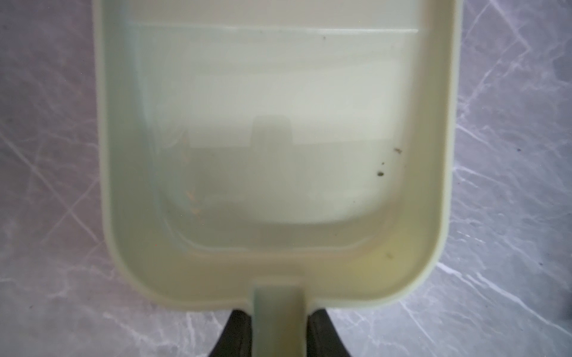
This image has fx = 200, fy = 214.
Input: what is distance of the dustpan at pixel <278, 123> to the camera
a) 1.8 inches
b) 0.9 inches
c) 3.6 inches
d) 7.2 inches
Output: c) 3.6 inches
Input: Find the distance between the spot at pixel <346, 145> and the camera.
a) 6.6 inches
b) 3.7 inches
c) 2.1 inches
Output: b) 3.7 inches
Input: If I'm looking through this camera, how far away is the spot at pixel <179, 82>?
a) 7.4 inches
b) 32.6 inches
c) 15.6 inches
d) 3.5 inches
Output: d) 3.5 inches
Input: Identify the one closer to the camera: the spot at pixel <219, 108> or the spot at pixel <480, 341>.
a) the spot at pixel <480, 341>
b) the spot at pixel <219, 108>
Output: b) the spot at pixel <219, 108>
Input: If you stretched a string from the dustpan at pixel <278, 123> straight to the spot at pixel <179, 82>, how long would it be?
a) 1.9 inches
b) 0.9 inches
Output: a) 1.9 inches
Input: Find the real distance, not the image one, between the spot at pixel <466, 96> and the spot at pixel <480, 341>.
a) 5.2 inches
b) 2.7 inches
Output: a) 5.2 inches
